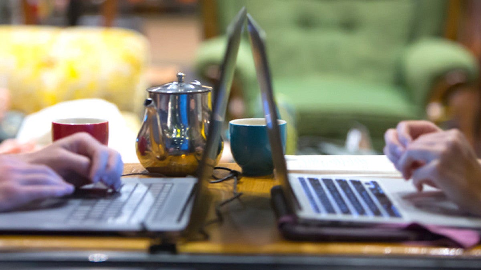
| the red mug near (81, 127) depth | 1078 mm |
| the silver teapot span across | 154 mm |
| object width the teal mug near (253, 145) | 89 mm |
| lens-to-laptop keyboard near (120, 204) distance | 942 mm |
